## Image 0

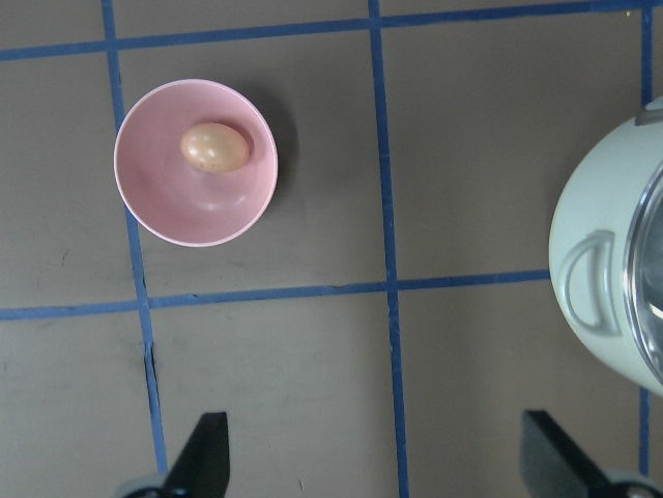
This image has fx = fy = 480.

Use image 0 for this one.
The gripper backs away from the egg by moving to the right.
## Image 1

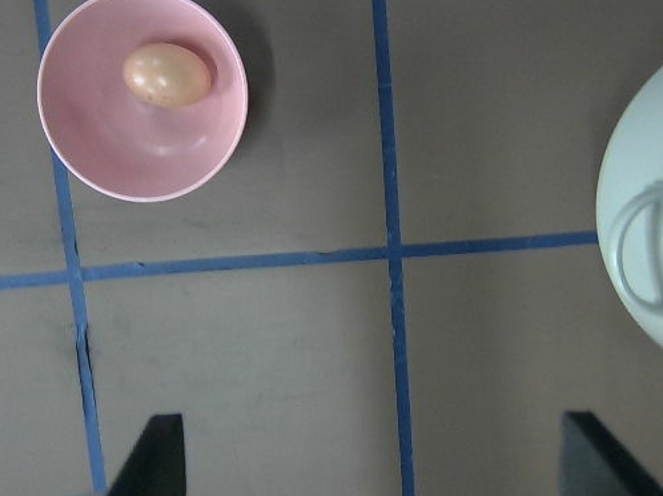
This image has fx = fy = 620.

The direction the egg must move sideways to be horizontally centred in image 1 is right.
